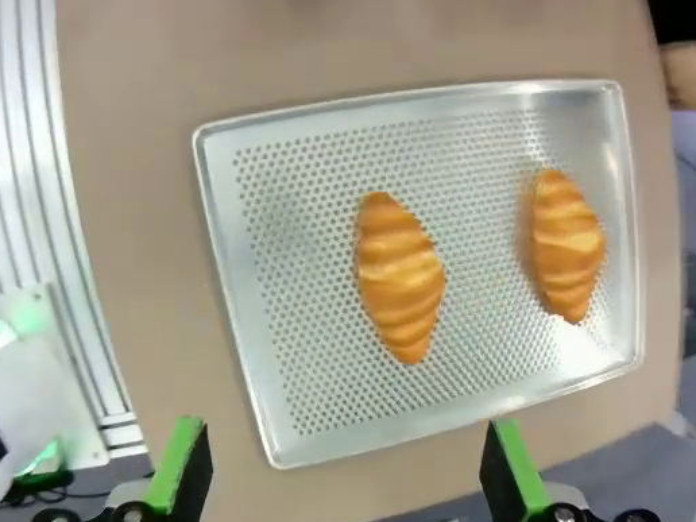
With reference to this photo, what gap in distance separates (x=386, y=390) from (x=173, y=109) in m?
0.306

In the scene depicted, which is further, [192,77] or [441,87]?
[441,87]

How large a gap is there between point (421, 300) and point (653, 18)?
49.5cm

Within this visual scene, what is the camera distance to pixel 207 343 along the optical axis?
403 millimetres

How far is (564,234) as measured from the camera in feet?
1.289

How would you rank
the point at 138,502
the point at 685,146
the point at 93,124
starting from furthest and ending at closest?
the point at 685,146
the point at 93,124
the point at 138,502

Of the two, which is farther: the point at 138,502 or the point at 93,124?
the point at 93,124

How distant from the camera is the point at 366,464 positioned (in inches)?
17.52

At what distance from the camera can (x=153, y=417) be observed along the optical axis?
405 mm

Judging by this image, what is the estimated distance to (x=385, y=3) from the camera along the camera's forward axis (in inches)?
15.11

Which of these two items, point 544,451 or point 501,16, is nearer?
point 501,16

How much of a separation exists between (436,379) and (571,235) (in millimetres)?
179

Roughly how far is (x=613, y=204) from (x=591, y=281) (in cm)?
9.8

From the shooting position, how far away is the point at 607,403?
0.484 metres

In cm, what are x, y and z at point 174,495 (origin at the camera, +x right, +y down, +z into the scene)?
(-3.9, 5.2, 9.6)

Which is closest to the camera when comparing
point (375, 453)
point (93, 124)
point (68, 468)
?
point (93, 124)

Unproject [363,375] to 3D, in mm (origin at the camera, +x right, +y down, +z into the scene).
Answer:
(14, 102, 428)

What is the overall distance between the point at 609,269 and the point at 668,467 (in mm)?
1854

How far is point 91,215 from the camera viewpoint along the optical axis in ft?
1.215

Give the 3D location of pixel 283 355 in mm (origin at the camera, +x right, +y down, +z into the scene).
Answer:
(-55, 81, 413)

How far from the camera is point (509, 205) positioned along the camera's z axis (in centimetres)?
42.6

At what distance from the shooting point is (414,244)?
0.375m

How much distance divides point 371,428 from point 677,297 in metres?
0.384
